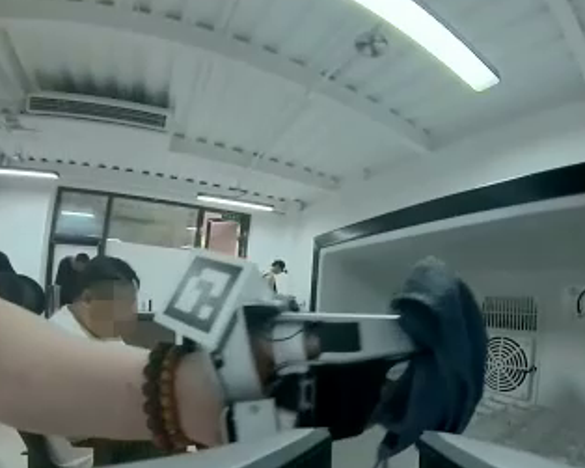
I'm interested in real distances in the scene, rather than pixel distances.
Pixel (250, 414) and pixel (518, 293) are 365 mm apart.
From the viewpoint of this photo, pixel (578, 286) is 221 mm away.
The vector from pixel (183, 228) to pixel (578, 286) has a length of 4844 mm.
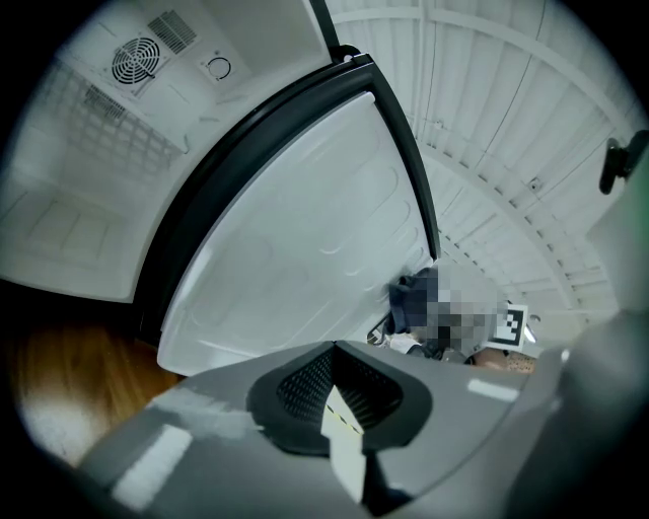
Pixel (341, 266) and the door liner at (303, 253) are 59 mm apart.
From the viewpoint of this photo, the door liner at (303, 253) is 179 mm away.
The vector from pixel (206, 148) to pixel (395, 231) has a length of 265 mm.
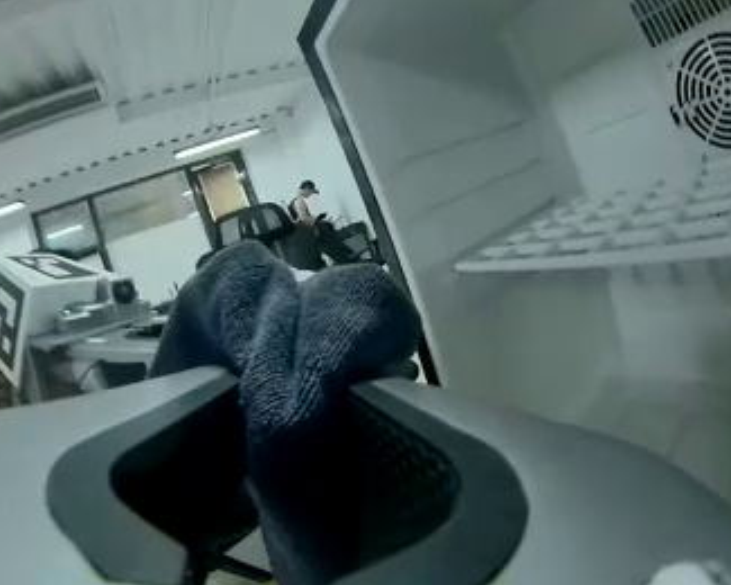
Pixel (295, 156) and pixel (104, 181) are 2497 mm apart.
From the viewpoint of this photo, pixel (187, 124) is 3316 mm away.
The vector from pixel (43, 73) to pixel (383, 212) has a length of 3099 mm.
